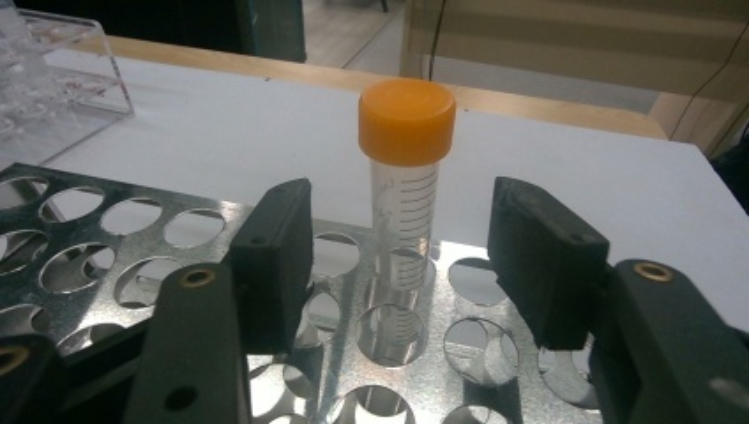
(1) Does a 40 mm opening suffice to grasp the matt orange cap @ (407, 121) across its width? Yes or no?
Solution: yes
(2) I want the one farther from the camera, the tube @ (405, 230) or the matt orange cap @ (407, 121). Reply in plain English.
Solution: From the camera's viewpoint, the farther of the tube @ (405, 230) and the matt orange cap @ (407, 121) is the tube.
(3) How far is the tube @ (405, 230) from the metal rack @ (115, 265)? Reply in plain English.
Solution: The segment joining the tube @ (405, 230) and the metal rack @ (115, 265) has a length of 86 mm.
